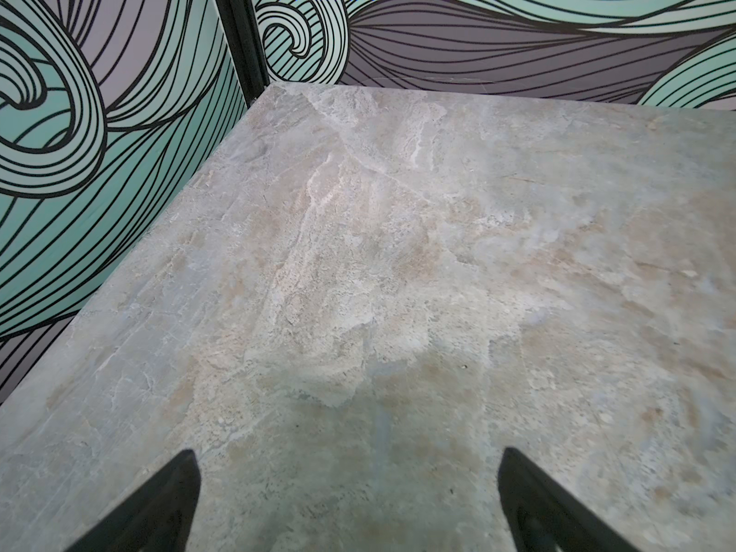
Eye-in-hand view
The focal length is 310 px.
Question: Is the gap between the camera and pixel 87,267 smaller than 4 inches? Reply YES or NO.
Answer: NO

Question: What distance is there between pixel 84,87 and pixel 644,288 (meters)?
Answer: 0.426 meters

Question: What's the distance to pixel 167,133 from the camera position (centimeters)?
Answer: 31.2 centimeters

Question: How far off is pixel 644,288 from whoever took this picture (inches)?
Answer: 8.2 inches

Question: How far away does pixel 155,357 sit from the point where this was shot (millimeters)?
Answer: 183 millimeters

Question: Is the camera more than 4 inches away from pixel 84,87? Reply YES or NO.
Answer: YES

